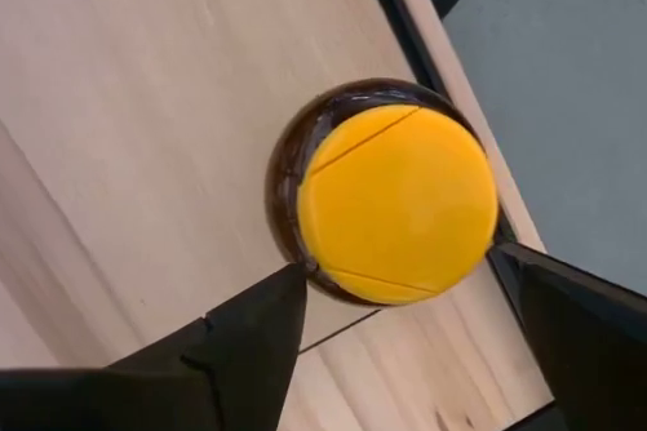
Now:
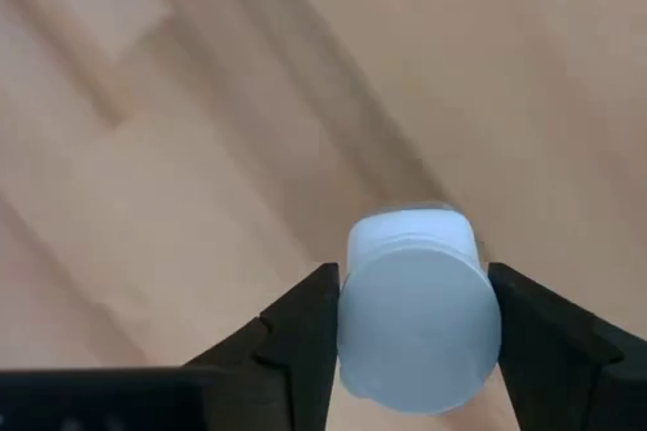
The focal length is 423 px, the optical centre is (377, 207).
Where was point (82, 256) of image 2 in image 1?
out of view
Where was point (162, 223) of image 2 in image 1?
out of view
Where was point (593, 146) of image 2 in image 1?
[187, 177]
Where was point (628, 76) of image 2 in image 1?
[217, 127]
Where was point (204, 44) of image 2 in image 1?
out of view
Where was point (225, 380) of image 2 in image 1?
on the gripper
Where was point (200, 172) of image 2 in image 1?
out of view
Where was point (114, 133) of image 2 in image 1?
out of view
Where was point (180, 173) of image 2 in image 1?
out of view
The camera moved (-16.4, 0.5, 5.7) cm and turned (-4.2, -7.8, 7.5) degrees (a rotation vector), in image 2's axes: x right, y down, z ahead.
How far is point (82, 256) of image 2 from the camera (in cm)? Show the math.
Same point in image 1: out of view, so can't triangulate
Depth by eye ≈ 22.9 cm
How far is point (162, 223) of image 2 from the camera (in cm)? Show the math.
Same point in image 1: out of view, so can't triangulate
Depth by eye ≈ 22.7 cm
